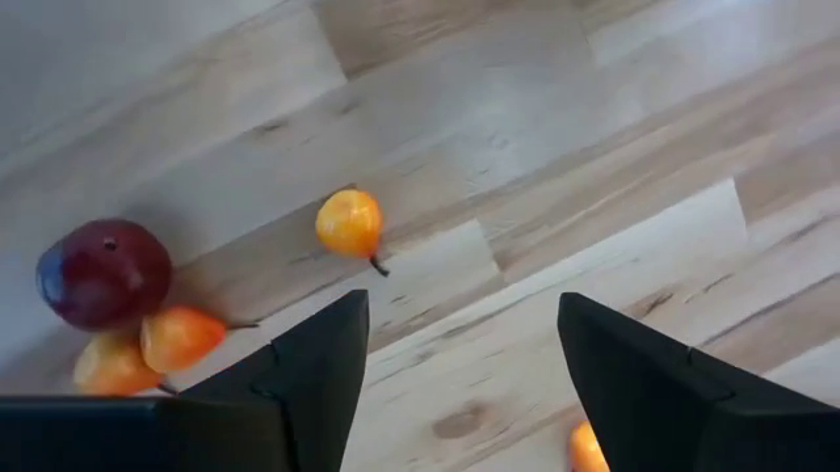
Q1. What is the distance that the fingertips are from the single orange fruit near column 349, row 224? No need to be exact. Say it as you would aloud.
A1. ten centimetres

